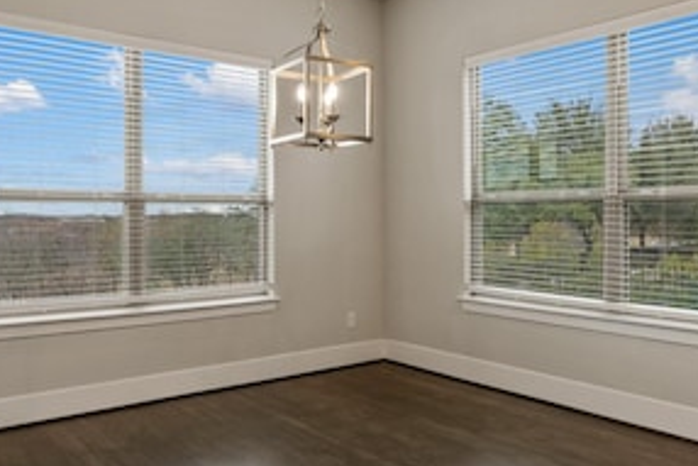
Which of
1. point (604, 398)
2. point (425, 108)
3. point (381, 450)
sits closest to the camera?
point (381, 450)

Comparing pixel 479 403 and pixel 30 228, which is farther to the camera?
pixel 479 403

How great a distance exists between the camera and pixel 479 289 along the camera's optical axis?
498cm

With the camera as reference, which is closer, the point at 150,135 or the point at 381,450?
the point at 381,450

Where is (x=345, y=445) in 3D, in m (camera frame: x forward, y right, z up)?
(3.61, -0.04, -1.14)

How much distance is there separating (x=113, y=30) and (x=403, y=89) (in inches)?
95.5

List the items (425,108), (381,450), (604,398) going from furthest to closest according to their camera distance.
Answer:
(425,108)
(604,398)
(381,450)

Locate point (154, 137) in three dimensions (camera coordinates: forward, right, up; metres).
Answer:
(4.30, -1.32, 0.64)

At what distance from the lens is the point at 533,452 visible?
3.60m

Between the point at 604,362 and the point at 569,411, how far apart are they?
39 centimetres

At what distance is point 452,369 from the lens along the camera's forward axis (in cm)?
512

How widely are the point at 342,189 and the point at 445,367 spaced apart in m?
1.60

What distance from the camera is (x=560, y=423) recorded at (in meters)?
4.10

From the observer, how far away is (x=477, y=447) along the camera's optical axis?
3.64m

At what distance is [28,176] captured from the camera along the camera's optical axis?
3.75 m

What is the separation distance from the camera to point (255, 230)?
4889mm

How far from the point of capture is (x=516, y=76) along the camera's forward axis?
4753mm

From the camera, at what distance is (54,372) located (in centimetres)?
384

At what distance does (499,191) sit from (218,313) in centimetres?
219

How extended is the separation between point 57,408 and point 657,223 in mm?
3714

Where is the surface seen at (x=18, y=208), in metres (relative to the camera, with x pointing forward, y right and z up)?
(3.72, -1.97, 0.15)

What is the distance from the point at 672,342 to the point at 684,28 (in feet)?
5.80

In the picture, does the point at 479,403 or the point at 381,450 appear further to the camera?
the point at 479,403
